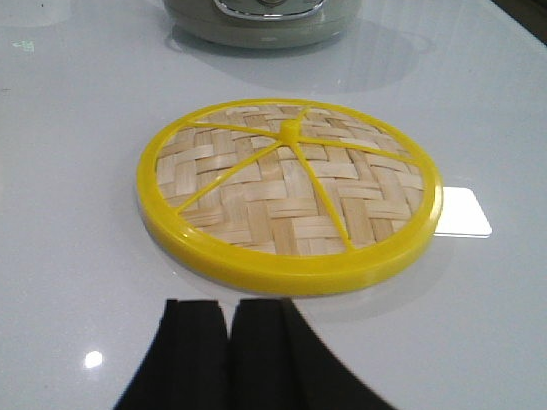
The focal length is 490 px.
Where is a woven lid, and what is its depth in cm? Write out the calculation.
Pixel: (292, 197)
Edge pixels: (140, 197), (440, 197)
Span in pixels = 440 − 140 = 300 px
True span ≈ 20.6 cm
Depth = focal length × true span / span in pixels = 490 × 20.6 / 300 = 33.6 cm
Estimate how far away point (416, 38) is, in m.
0.628
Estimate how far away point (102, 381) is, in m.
0.250
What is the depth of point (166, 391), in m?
0.081
